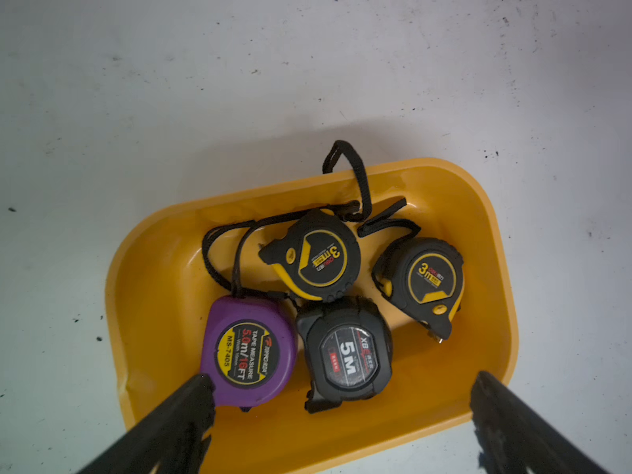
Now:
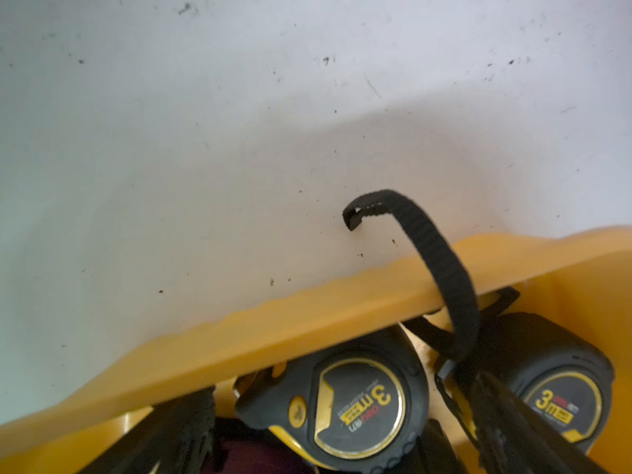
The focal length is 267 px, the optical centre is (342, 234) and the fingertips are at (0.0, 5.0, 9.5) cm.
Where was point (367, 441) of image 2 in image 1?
[325, 277]
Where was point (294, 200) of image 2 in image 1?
[297, 165]
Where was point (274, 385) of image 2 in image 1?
[280, 240]
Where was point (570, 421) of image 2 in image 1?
[439, 285]
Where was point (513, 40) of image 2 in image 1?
[414, 99]
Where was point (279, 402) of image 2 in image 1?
[282, 249]
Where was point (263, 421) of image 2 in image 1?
[272, 258]
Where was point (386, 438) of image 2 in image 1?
[336, 277]
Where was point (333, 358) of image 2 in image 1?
[311, 228]
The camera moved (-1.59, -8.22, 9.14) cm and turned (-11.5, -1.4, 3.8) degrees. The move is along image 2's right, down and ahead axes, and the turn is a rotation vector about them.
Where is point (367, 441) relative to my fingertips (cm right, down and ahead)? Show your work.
Same point in image 1: (325, 277)
Lens distortion: small
Without the rotation = (325, 277) rotated by (11.5, 1.4, -3.8) degrees = (333, 224)
Shift in y = 224 − 441 = -217 px
Pixels from centre = 224 − 234 = -10 px
Depth = (focal length × move down − pixels from centre × move ahead) / shift = (267 × (-8.22) − (-10) × 9.14) / (-217) = (-2194.74 − (-91.4)) / (-217) = -2103.34 / (-217) = 9.7 cm
Right of the camera ≈ 0.9 cm
Down from the camera ≈ 7.0 cm
From the fingertips = (right, down, depth) − fingertips = (0.9, 7.0, 9.7) − (0.0, 5.0, 9.5) = (0.9, 2.0, 0.2) cm
Is that point where the fingertips would close? no
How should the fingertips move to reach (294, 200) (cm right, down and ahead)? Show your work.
Same point in image 1: (297, 165)
Lens distortion: small
Without the rotation = (297, 165) rotated by (11.5, 1.4, -3.8) degrees = (294, 108)
Shift in y = 108 − 200 = -92 px
Pixels from centre = 108 − 234 = -126 px
Depth = (focal length × move down − pixels from centre × move ahead) / shift = (267 × (-8.22) − (-126) × 9.14) / (-92) = (-2194.74 − (-1151.64)) / (-92) = -1043.1 / (-92) = 11.3 cm
Right of the camera = (x − centre x) × depth / focal length = (294 − 342) × 11.3 / 267 = -2.0 cm
Down from the camera = (y − centre y) × depth / focal length = (200 − 234) × 11.3 / 267 = -1.4 cm
From the fingertips = (right, down, depth) − fingertips = (-2.0, -1.4, 11.3) − (0.0, 5.0, 9.5) = (-2.0, -6.4, 1.8) cm
Is that point where the fingertips would close? no
